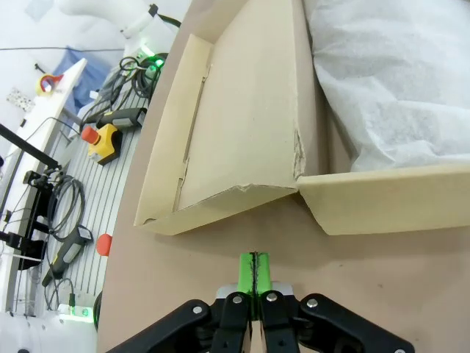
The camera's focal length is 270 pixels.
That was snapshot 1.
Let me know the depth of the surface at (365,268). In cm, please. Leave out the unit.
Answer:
18.1
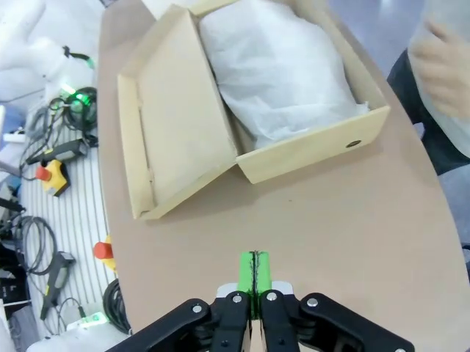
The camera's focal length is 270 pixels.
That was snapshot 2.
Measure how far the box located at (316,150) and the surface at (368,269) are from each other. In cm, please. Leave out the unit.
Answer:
18.4
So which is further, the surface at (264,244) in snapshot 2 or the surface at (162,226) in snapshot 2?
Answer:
surface at (162,226) in snapshot 2
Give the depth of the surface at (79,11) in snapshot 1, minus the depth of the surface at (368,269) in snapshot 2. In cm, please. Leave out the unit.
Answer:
22.7
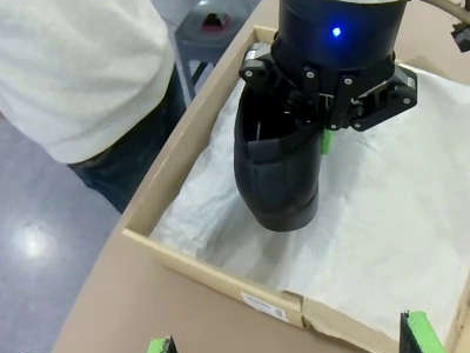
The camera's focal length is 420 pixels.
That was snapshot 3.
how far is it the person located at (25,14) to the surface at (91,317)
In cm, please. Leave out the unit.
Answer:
40.7
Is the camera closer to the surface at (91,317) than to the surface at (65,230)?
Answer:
Yes.
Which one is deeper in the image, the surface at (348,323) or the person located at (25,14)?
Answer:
person located at (25,14)
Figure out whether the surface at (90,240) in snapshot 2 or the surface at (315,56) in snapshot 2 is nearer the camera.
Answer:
surface at (315,56) in snapshot 2
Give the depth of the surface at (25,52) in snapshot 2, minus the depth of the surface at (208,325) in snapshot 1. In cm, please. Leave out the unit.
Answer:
47.9
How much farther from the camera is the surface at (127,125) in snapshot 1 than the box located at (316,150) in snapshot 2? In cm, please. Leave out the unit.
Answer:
29.0
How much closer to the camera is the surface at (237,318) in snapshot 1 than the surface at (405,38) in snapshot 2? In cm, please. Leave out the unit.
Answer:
114.2
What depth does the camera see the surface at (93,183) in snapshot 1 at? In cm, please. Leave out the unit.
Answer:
62.7
